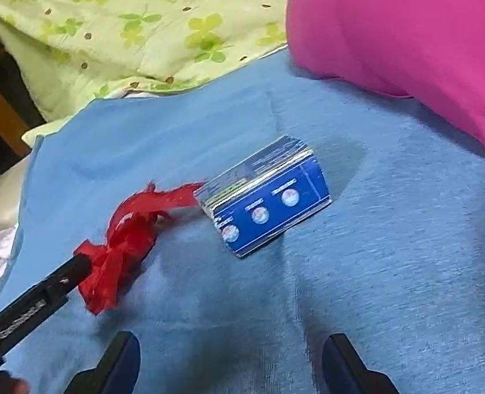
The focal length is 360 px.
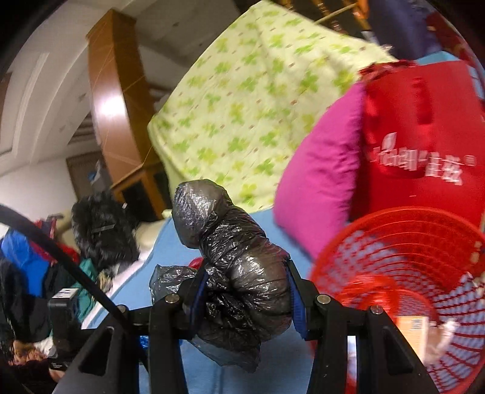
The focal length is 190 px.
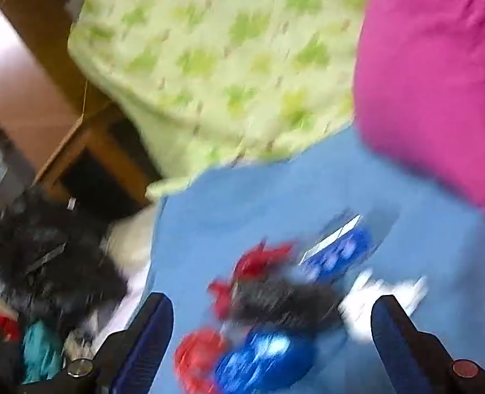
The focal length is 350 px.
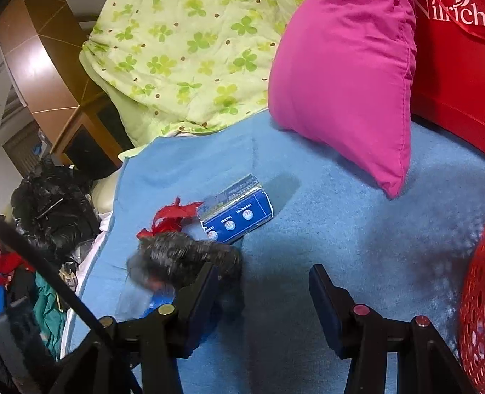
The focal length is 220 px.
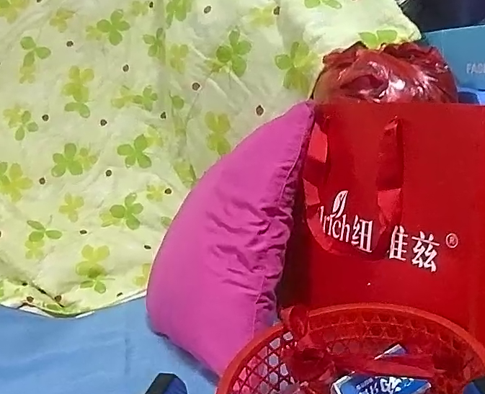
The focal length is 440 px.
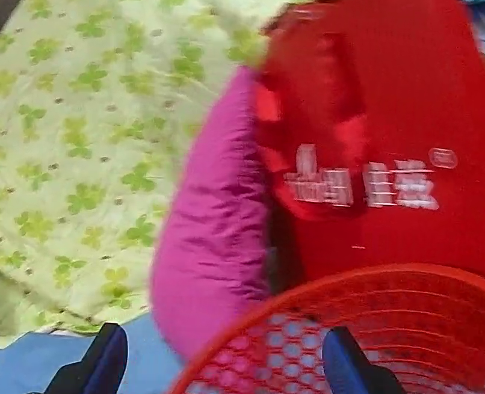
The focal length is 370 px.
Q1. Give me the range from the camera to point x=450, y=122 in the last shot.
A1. about 0.218 m

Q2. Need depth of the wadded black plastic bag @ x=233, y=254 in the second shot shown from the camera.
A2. about 0.103 m

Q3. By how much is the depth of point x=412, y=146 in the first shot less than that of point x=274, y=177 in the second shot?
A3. 0.714 m

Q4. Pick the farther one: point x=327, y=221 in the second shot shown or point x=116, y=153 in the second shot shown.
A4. point x=116, y=153 in the second shot shown

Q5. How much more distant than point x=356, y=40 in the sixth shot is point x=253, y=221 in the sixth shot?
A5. about 0.168 m

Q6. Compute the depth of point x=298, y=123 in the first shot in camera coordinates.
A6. about 0.357 m

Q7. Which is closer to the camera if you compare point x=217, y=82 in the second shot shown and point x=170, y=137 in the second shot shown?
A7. point x=217, y=82 in the second shot shown

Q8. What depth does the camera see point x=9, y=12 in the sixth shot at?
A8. about 2.825 m

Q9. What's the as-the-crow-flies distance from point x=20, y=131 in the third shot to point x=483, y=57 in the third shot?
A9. about 1.461 m

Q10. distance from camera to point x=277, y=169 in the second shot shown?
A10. about 0.964 m

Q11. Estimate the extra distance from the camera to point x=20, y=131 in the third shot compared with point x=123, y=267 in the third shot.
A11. about 0.203 m

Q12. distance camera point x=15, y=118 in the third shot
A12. about 1.155 m

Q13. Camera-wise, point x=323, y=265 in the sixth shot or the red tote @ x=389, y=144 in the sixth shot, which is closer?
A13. the red tote @ x=389, y=144 in the sixth shot

